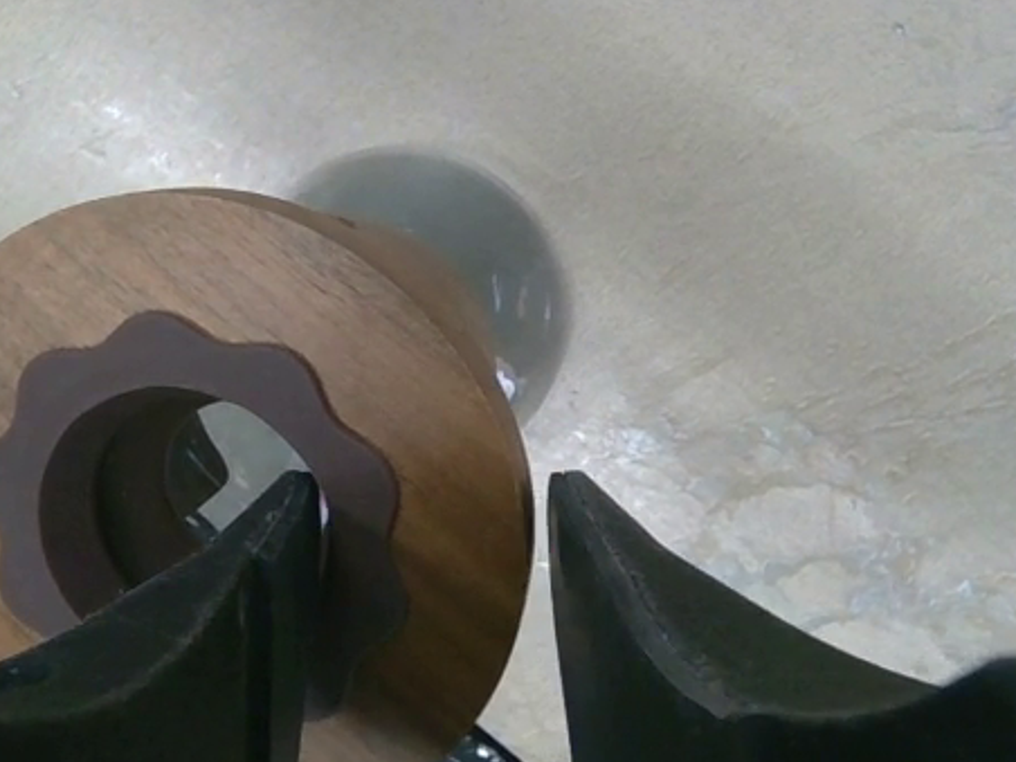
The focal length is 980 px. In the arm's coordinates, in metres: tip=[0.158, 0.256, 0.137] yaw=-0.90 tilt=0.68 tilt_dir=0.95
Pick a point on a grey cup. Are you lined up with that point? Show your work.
Grey cup: pixel (475, 250)
Spot straight below the gripper: (432, 488)
Error right in the image ≈ -0.017 m (measured parallel to the ground, though from here the point appears right of the landing spot)
Error up in the image ≈ 0.022 m
Image right, in the arm's axes = (cos(yaw), sin(yaw)) = (cos(-0.90), sin(-0.90)) = (0.622, -0.783)
Image up, in the arm's axes = (-sin(yaw), cos(yaw)) = (0.783, 0.622)
Move = error right × image right + error up × image up = -0.017 × (0.622, -0.783) + 0.022 × (0.783, 0.622) = (0.007, 0.027) m
Goal = tip + move = (0.158, 0.256) + (0.007, 0.027) = (0.165, 0.283) m
Distance to move = √(0.007² + 0.027²) = 0.028 m
Lined up (within 0.02 m)? 0.028 ≥ 0.02, so no
